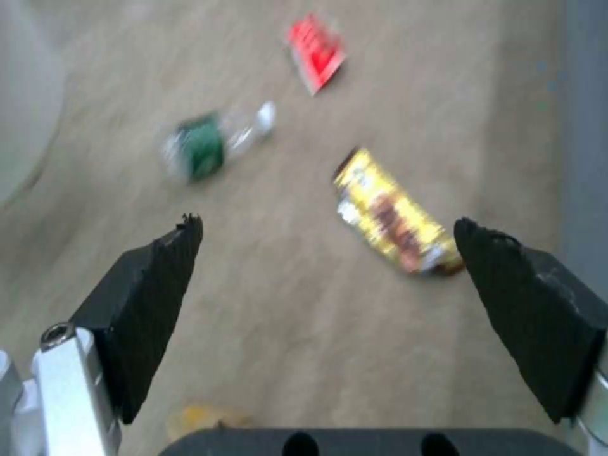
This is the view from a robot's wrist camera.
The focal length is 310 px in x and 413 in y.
### Camera-to-wrapper at <392, 218> range? Spell it out.
Forty-three centimetres.

### The spot at <189, 339> or the spot at <104, 19>: which one is farther away from the camera?
The spot at <104, 19>.

### Which is closer to the camera if you compare the spot at <558, 212> and the spot at <531, 316>?
The spot at <531, 316>.

### distance camera the spot at <61, 48>
Spell it out.
Sixty-one centimetres.

### Compute the depth of the spot at <432, 315> in camera coordinates. Spell it out.
Thirty-nine centimetres.

### In three-dimensional space, how far apart are the spot at <104, 19> and the wrapper at <392, 218>? Spell it out.
Sixty-nine centimetres.

### what depth is the spot at <82, 232> at
Spell it out.
Forty-two centimetres.

